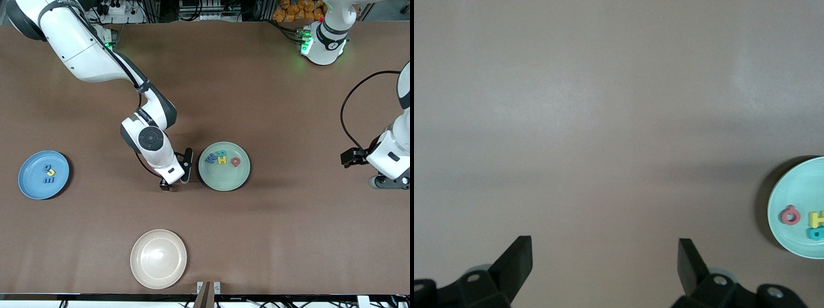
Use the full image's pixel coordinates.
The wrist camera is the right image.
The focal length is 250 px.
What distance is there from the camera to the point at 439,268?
0.557m

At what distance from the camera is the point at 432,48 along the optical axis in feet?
1.554

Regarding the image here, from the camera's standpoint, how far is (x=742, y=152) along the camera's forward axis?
1.531ft

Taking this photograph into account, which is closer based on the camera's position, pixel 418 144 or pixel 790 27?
pixel 790 27

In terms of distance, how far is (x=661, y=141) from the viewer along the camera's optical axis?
1.557 feet

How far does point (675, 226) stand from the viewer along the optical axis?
0.502 meters

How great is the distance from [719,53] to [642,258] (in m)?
0.425

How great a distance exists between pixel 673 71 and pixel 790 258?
17.40 inches

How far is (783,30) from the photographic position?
427mm

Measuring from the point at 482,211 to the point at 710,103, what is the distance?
0.511 m

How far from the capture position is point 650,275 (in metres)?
0.524

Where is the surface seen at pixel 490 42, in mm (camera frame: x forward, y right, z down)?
(465, -248, -215)

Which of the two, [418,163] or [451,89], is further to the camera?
[418,163]

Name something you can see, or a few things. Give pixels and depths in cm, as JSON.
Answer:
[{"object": "red letter", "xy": [789, 216], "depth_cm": 47.6}, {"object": "mint plate", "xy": [791, 193], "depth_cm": 47.1}]

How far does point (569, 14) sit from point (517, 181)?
1.102 ft

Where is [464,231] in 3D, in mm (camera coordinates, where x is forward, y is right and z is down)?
(537, -342, 162)

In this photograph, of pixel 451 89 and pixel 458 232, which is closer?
pixel 451 89

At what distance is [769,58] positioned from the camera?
0.436m
